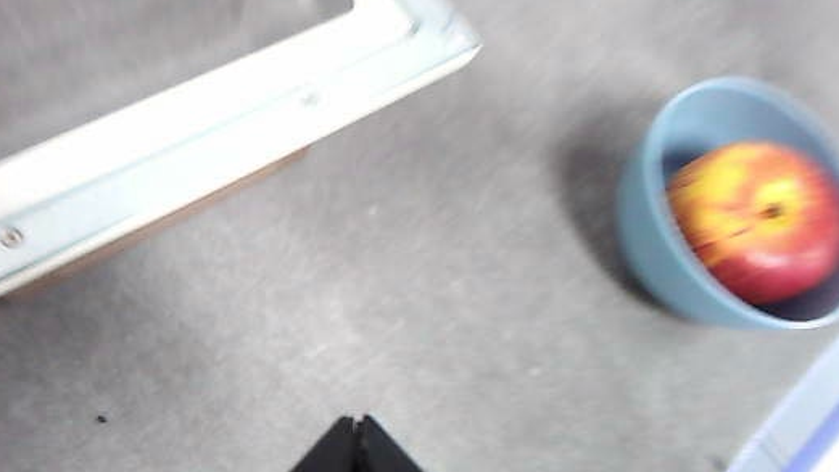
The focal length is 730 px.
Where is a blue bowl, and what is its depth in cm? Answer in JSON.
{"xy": [717, 113], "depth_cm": 36.1}
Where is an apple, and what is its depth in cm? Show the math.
Pixel: (759, 211)
Edge pixels: (728, 145), (801, 292)
Span in pixels = √((801 - 728)² + (292 - 145)²) = 164 px
Physical span ≈ 7.3 cm
Distance = focal length × physical span / span in pixels = 730 × 7.3 / 164 = 32.5 cm
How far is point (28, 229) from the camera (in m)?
0.245
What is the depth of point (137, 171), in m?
0.262
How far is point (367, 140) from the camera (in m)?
0.349
